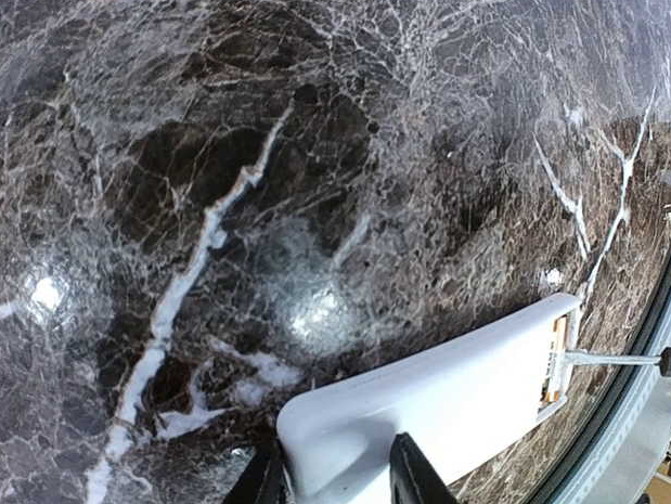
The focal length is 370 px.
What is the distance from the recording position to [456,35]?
0.105 metres

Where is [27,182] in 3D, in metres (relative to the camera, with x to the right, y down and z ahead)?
(-0.071, -0.016, 0.064)

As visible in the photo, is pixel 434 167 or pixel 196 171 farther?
pixel 434 167

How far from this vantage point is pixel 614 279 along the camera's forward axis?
0.171m

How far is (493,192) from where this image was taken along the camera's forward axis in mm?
119

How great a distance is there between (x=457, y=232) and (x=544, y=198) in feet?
0.165

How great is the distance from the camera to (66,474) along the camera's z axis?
2.94 inches

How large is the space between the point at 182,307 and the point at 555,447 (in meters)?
0.220

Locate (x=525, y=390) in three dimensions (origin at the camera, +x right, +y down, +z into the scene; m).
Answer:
(0.072, 0.052, 0.121)

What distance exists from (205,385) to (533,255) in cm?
12.6

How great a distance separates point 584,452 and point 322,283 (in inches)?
9.99

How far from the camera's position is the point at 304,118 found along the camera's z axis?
0.294ft

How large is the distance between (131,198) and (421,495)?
0.089m

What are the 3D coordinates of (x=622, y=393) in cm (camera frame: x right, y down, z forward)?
(22.3, 10.9, 21.4)

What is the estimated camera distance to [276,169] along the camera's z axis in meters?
0.089

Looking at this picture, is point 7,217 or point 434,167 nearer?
point 7,217

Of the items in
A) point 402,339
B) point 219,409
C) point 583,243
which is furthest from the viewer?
point 583,243

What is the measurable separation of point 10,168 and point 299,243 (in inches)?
2.99

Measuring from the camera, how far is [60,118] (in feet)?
0.215

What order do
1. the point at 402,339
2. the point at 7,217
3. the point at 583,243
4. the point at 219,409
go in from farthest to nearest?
the point at 583,243, the point at 402,339, the point at 219,409, the point at 7,217

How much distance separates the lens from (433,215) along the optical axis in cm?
11.0

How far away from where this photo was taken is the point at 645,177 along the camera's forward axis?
0.590 ft

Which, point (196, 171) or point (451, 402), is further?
point (451, 402)
